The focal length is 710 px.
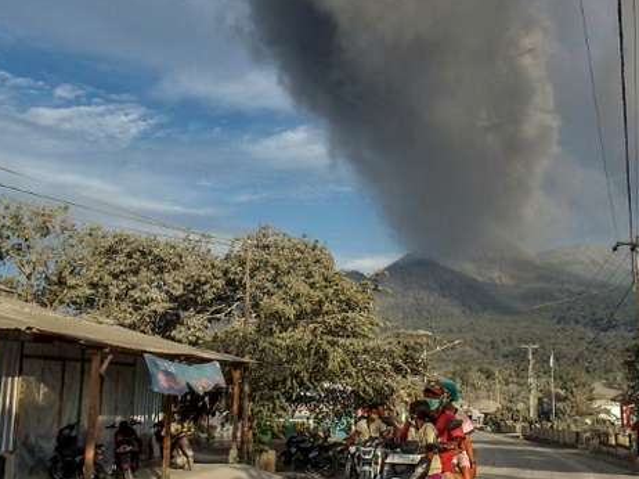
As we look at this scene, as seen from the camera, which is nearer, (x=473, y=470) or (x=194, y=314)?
(x=473, y=470)

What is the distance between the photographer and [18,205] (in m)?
32.6

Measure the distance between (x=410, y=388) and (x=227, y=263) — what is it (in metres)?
14.0

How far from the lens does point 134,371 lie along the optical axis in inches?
740

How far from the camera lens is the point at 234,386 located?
18597mm

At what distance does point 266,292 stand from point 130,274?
7.87 m

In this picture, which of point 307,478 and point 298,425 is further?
point 298,425

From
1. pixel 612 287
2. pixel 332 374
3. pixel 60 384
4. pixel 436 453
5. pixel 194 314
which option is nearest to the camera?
pixel 436 453

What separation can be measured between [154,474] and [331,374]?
5.28m

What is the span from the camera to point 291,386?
64.0 feet

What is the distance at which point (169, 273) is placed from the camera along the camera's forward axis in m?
33.0

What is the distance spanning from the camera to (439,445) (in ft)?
24.5

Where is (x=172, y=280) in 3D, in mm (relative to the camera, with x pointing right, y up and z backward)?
(-6517, -1812, -32264)

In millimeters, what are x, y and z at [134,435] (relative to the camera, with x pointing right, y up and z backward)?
(-3804, -4059, -15155)

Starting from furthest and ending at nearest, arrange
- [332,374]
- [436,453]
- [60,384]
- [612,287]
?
[612,287], [332,374], [60,384], [436,453]

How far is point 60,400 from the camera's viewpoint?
50.1ft

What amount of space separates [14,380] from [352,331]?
957cm

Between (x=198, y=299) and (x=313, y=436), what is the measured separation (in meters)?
14.2

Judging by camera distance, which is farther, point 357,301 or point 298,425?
point 298,425

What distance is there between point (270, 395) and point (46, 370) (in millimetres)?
6684

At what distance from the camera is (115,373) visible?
17.8 metres

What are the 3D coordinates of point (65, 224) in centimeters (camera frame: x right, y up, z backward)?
(-1145, 67, -3320)

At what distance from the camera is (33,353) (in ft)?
47.5
